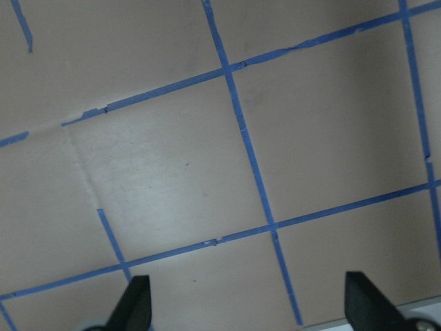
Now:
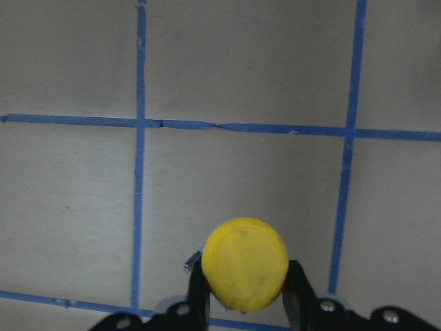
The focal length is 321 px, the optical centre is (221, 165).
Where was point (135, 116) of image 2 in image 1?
[220, 66]
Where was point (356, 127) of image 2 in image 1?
[408, 7]
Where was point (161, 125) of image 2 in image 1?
[245, 65]
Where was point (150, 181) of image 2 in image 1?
[250, 116]
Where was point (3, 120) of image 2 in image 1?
[105, 111]
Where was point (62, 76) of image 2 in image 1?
[146, 55]
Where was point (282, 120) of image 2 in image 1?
[346, 23]
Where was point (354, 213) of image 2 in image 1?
[425, 79]
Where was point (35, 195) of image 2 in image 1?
[156, 165]
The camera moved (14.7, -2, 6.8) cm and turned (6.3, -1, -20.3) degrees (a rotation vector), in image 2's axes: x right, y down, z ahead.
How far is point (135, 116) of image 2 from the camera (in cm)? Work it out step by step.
Same point in image 1: (220, 66)
Lens distortion: small
Corrected for the turn = (220, 66) rotated by (-6.3, 1, 20.3) degrees = (253, 109)
Shift in x = 253 - 135 = 118 px
Pixels from centre = 253 - 221 = 32 px
Depth = (focal length * move right - pixels from centre * move ahead) / shift = (321 * 14.7 - 32 * 6.8) / 118 = (4718.7 - 217.6) / 118 = 4501.1 / 118 = 38.1 cm
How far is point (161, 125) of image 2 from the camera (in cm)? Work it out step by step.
Same point in image 1: (245, 65)
Lens distortion: small
Corrected for the turn = (245, 65) rotated by (-6.3, 1, 20.3) degrees = (276, 117)
Shift in x = 276 - 161 = 115 px
Pixels from centre = 276 - 221 = 55 px
Depth = (focal length * move right - pixels from centre * move ahead) / shift = (321 * 14.7 - 55 * 6.8) / 115 = (4718.7 - 374) / 115 = 4344.7 / 115 = 37.8 cm
